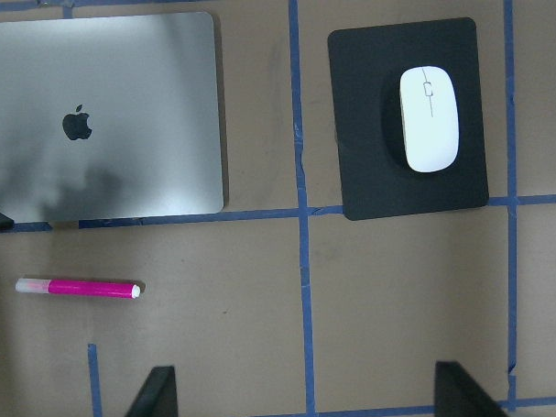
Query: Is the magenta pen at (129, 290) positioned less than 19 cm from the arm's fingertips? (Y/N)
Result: N
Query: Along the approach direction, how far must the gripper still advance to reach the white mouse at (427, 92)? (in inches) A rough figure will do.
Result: 12
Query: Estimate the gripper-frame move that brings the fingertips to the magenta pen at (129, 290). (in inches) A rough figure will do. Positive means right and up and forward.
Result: -7, -2, 12
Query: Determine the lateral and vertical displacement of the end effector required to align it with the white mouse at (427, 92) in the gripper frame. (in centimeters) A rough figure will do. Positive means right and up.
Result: 15, 16
